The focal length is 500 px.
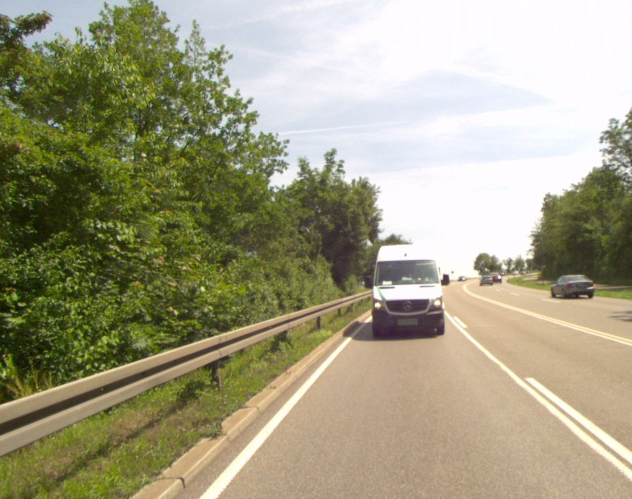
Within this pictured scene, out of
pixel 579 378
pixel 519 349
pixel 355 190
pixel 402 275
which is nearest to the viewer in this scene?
pixel 579 378

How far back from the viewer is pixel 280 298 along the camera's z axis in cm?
1803

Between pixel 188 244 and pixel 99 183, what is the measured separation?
439 cm

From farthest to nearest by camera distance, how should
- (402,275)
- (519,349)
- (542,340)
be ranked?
(402,275)
(542,340)
(519,349)

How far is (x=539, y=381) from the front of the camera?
283 inches

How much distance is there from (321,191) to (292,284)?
577 inches

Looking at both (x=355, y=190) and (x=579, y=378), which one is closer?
(x=579, y=378)

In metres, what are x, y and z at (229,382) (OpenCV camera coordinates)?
(-1.29, 2.11, 8.09)

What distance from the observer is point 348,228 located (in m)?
34.1

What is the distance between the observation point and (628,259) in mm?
45785

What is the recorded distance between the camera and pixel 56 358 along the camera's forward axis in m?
6.37

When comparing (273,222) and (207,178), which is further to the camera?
(273,222)

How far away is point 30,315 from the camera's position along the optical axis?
6263mm

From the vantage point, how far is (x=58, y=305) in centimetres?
629

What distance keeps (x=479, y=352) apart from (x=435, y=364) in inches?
61.5

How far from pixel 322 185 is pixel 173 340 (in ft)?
86.2

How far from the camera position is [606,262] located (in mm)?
50284

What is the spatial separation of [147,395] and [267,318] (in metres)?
10.0

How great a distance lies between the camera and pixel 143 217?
36.7ft

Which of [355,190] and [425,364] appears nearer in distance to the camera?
[425,364]

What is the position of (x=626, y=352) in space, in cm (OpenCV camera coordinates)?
(626, 205, 905)

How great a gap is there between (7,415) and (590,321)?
15.4 metres

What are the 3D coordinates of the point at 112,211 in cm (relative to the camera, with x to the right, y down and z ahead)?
(-323, -59, 894)
